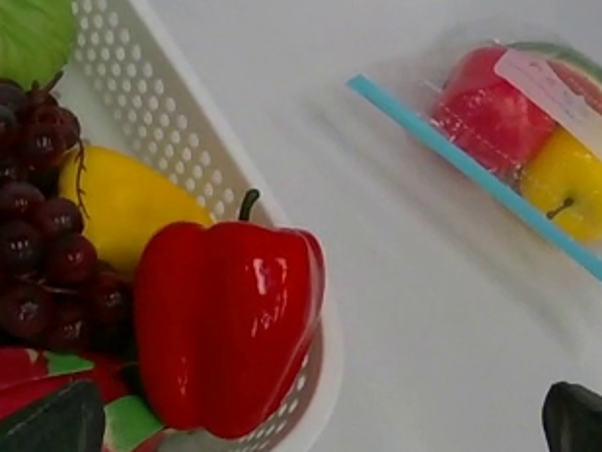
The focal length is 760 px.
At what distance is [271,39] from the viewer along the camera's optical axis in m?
0.53

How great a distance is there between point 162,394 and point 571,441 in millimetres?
205

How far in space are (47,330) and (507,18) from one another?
0.46 m

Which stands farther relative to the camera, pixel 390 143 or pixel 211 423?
pixel 390 143

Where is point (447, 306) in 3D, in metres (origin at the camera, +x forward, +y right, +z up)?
(0.473, 0.092, -0.051)

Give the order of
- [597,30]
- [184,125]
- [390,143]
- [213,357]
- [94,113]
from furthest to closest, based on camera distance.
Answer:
[597,30] > [390,143] > [94,113] > [184,125] > [213,357]

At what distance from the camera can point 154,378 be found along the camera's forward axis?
30.5 centimetres

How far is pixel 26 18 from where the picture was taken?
39.1 centimetres

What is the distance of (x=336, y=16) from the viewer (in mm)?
557

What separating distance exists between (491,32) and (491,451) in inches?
12.87

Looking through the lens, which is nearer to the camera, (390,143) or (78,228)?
(78,228)

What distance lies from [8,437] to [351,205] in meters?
0.39

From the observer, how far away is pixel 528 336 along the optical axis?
1.574ft

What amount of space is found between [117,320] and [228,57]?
249 mm

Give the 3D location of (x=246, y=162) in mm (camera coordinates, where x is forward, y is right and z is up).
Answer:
(376, -26, 30)

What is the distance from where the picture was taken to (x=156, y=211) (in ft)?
1.21

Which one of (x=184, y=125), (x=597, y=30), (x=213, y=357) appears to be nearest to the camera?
(x=213, y=357)

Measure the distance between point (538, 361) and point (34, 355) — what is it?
313 mm

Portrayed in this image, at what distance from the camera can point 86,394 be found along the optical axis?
0.14 meters

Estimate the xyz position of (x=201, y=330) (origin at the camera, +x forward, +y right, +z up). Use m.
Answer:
(0.296, -0.038, -0.041)

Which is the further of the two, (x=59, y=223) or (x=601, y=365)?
(x=601, y=365)

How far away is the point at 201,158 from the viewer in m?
0.40

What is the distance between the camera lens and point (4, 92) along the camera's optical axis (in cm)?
34.3
